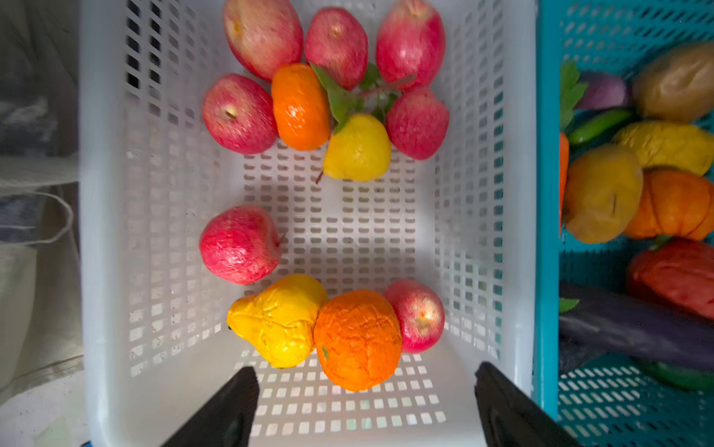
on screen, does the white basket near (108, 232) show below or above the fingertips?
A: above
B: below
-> A
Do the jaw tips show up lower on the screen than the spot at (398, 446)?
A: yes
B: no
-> B
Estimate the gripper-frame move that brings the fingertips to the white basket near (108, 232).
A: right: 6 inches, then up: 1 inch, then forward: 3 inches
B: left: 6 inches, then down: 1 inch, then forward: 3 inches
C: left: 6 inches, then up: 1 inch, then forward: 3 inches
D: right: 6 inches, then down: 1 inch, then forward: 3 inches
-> C
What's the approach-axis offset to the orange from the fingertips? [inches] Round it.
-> 2 inches
